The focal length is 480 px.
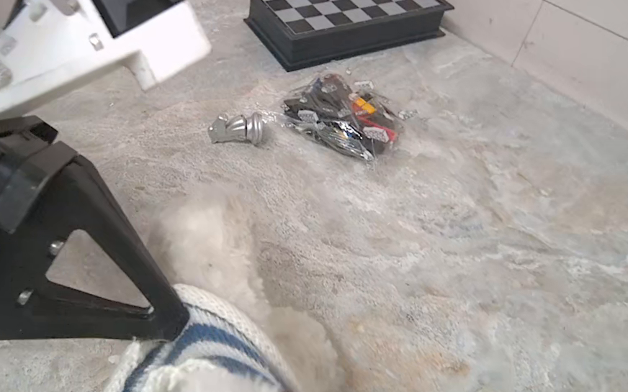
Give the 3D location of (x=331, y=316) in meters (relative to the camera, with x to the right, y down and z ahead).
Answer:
(0.010, 0.085, 0.370)

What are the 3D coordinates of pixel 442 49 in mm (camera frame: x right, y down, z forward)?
(162, -178, 657)

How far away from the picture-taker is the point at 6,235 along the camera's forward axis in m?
0.159

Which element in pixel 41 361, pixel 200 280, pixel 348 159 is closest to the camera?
pixel 200 280

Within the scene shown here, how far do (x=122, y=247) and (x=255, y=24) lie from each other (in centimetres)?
49.7

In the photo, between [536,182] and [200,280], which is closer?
[200,280]

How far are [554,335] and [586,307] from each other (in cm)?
4.4

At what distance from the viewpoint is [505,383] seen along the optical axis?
0.360 m

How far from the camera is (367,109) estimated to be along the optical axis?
19.84 inches

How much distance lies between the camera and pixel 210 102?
516mm

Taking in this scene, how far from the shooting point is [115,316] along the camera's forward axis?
190 mm

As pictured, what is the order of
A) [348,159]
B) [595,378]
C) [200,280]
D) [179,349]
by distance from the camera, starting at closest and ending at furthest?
[179,349] < [200,280] < [595,378] < [348,159]

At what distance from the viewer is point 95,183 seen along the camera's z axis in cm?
17.7

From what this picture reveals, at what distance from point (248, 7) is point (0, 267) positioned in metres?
0.569

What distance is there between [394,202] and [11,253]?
0.346m

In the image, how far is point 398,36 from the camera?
64.1 cm

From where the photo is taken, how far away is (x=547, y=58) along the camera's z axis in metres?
0.652

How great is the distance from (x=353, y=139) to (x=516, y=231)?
163mm

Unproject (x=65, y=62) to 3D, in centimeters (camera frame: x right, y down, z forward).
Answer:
(-9.2, -4.6, 16.9)

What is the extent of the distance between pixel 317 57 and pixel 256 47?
7.8cm

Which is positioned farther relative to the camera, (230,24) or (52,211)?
(230,24)

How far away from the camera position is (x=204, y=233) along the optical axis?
0.235m

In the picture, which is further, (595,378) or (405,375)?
(595,378)
